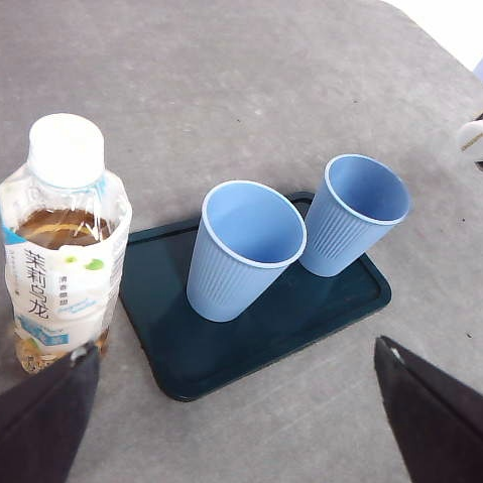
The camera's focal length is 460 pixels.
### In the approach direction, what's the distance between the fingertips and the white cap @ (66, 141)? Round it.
10 cm.

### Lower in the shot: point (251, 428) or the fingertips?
Point (251, 428).

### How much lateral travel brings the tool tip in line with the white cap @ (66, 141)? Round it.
8 cm to the left.

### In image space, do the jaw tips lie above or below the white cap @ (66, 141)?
Below.

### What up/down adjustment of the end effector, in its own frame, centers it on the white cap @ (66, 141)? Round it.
4 cm up.

